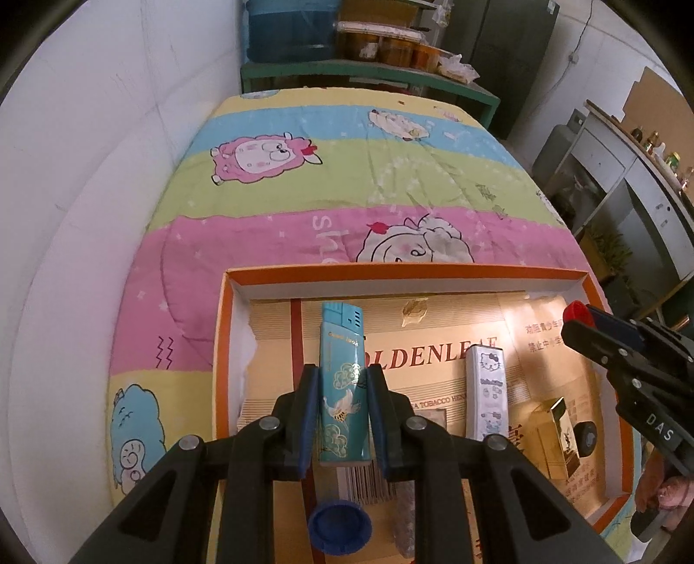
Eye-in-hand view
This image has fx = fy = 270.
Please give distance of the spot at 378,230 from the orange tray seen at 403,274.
The spot at 378,230 and the orange tray seen at 403,274 sit about 61mm from each other.
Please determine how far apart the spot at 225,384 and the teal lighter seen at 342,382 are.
The teal lighter seen at 342,382 lies at a distance from the spot at 225,384 of about 56mm.
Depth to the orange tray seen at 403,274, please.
From the lens, the orange tray seen at 403,274 is about 152mm away.
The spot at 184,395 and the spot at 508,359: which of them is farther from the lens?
Between the spot at 184,395 and the spot at 508,359, the one lying at greater depth is the spot at 508,359.
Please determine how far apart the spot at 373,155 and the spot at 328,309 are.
The distance from the spot at 373,155 to the spot at 328,309 is 206mm.
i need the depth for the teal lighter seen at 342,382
The depth of the teal lighter seen at 342,382 is 111mm.
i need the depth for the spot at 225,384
The distance from the camera to the spot at 225,384 is 114mm.
